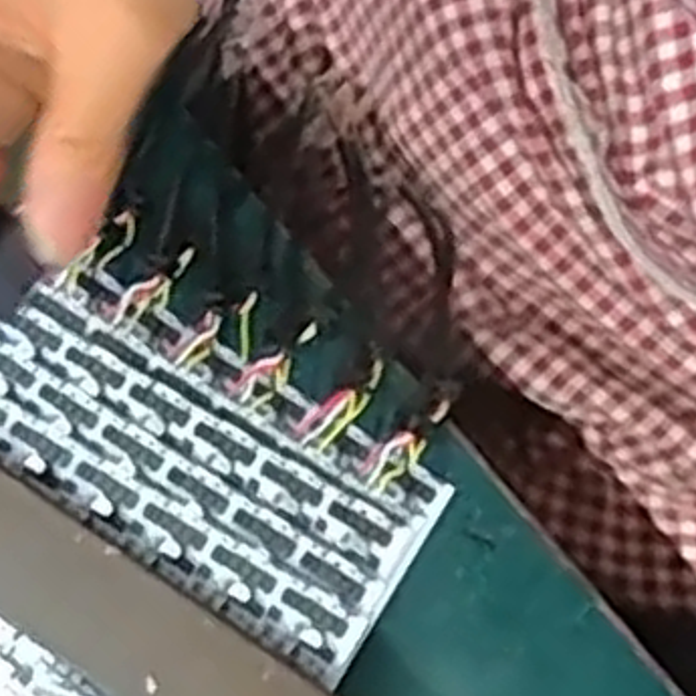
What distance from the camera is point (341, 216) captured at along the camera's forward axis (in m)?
0.538

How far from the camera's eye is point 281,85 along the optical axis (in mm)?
562

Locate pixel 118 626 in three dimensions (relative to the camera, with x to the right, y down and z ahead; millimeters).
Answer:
(-65, 78, 360)

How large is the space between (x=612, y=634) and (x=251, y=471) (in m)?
0.122

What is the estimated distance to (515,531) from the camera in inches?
16.24

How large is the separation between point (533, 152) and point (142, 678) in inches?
9.18

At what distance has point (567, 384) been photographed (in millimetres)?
511

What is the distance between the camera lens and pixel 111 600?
36.1cm

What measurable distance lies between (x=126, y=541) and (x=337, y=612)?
2.63 inches

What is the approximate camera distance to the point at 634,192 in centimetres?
42.3

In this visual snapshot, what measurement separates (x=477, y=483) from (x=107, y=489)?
118 mm

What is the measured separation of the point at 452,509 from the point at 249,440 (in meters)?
0.069

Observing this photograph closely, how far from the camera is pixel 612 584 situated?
20.81 inches

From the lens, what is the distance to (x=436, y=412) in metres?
0.414

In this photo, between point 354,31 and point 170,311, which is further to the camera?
point 354,31

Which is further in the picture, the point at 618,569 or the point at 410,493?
the point at 618,569

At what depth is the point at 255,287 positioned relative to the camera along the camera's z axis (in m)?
0.424

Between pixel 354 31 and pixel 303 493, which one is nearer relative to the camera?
pixel 303 493

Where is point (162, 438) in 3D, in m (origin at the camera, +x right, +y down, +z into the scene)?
(-0.058, 0.028, 0.401)

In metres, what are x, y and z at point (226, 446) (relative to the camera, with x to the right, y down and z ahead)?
(-0.038, 0.031, 0.404)

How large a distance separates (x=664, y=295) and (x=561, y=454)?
0.096m
